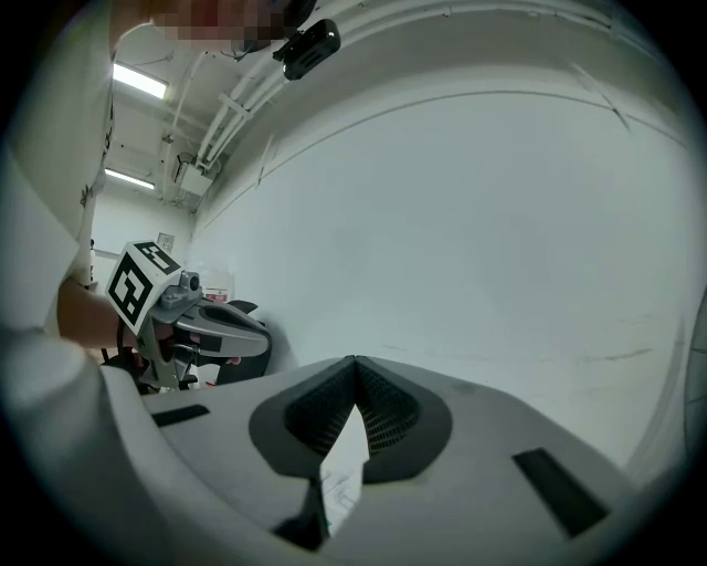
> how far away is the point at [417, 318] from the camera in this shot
About 19.1 in from the camera.
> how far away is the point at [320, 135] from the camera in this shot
About 35.3 in from the camera.
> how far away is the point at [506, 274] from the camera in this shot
About 14.6 in from the camera.
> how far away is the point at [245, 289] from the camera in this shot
About 42.8 in from the camera.
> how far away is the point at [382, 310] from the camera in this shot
About 21.6 in from the camera.
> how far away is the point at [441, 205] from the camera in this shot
About 19.1 in from the camera.
